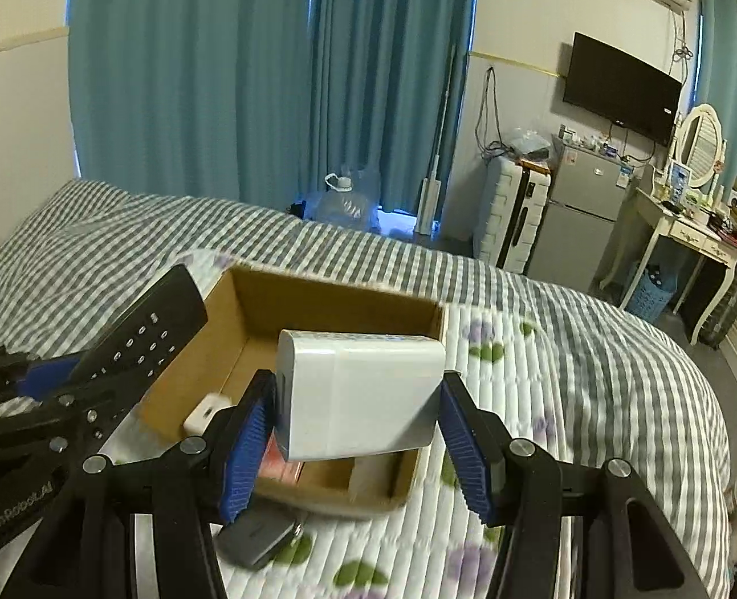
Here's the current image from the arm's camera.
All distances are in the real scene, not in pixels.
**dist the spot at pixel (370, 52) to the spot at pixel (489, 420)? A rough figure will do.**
Approximately 2.2 metres

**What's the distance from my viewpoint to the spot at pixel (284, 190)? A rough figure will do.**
Approximately 2.0 metres

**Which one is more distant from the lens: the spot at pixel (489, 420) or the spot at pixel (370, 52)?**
The spot at pixel (370, 52)

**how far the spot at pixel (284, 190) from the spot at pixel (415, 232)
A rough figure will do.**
Approximately 0.9 metres

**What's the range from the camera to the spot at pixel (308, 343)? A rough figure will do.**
Approximately 0.1 metres

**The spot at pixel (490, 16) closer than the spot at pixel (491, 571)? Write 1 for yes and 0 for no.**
0

